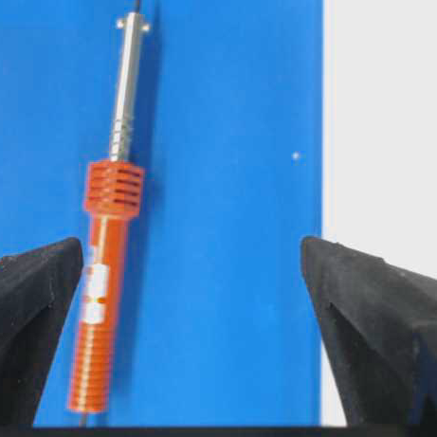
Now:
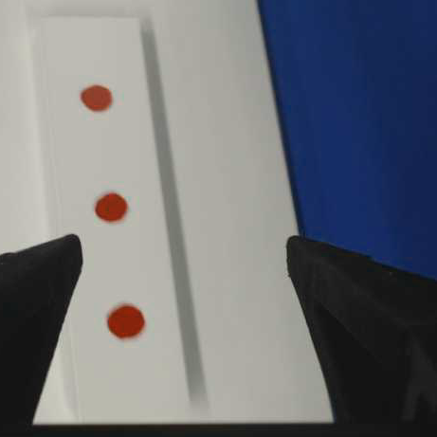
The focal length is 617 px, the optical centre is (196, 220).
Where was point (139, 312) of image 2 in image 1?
out of view
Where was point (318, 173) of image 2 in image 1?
out of view
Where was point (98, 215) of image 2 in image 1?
out of view
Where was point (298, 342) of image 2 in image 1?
out of view
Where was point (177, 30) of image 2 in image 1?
out of view
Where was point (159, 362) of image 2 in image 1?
out of view
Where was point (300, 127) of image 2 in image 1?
out of view
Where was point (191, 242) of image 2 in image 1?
out of view
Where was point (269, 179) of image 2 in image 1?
out of view
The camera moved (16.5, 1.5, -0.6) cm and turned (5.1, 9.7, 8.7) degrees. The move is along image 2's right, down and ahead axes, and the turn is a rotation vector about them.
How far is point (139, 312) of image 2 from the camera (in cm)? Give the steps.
Match in image 1: out of view, so can't triangulate
Estimated depth ≈ 31.5 cm
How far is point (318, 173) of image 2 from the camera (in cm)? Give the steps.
Match in image 1: out of view, so can't triangulate
Estimated depth ≈ 37.8 cm
